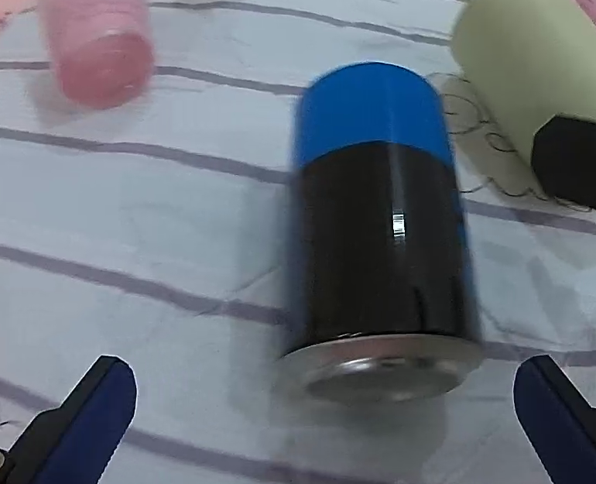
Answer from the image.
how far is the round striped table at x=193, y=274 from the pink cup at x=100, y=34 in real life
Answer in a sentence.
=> The real-world distance between the pink cup at x=100, y=34 and the round striped table at x=193, y=274 is approximately 127 mm.
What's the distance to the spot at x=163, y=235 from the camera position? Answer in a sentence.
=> Along the camera's viewing axis, the spot at x=163, y=235 is 201 mm out.
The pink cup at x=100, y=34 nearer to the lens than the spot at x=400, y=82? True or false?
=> False
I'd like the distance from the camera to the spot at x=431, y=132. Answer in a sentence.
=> The z-distance from the camera to the spot at x=431, y=132 is 156 mm.
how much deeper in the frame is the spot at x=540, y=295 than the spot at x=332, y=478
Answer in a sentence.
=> Behind the spot at x=332, y=478, at a greater camera distance, sits the spot at x=540, y=295, by 36 mm.
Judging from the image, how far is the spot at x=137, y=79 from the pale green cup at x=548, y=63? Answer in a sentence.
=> The pale green cup at x=548, y=63 lies at a distance from the spot at x=137, y=79 of about 205 mm.
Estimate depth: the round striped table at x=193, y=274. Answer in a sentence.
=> From the viewpoint of this photo, the round striped table at x=193, y=274 is 192 mm away.
